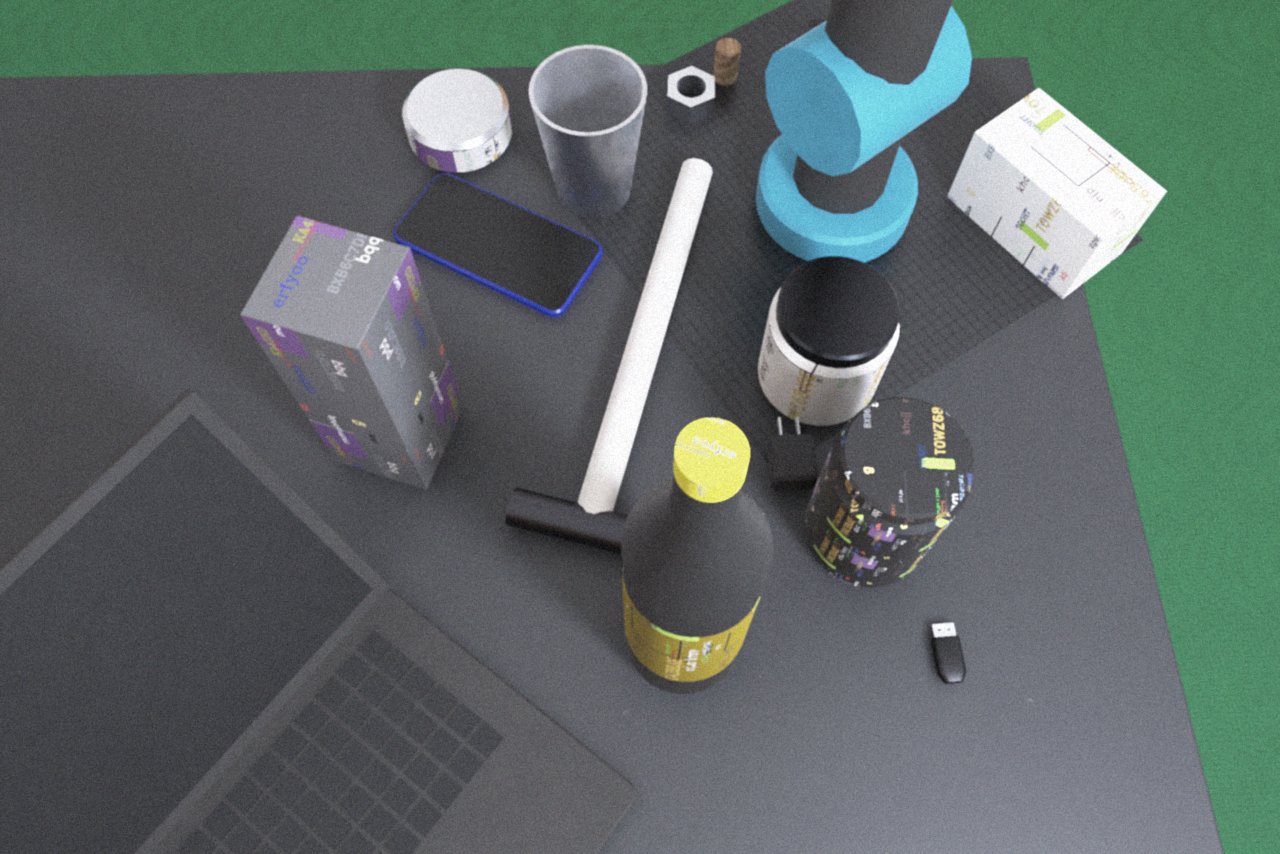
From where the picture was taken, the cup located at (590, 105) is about 31.7 inches away.
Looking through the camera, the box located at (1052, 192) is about 29.5 inches away.
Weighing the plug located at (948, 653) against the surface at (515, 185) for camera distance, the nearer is the plug located at (948, 653).
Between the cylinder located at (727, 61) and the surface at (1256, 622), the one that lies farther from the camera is the surface at (1256, 622).
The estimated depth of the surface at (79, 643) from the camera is 21.9 inches.
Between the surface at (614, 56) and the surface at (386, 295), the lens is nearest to the surface at (386, 295).
